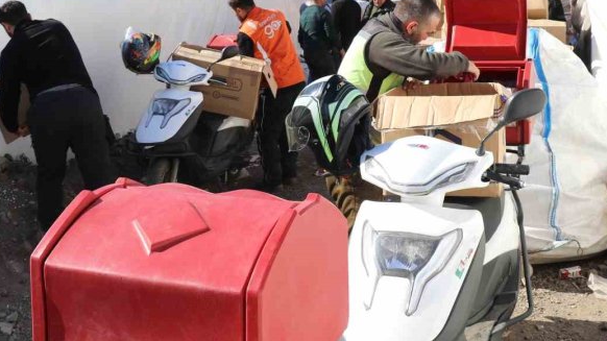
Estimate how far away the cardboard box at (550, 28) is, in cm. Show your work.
Opposite edges: (528, 19), (567, 36)
True size ≈ 39.5 cm
Apparent size = √((567 − 528)² + (36 − 19)²) = 43 px
Focal length ≈ 790 px
Distance from the camera = focal length × true size ÷ apparent size = 790 × 39.5 ÷ 43 = 725.7 cm
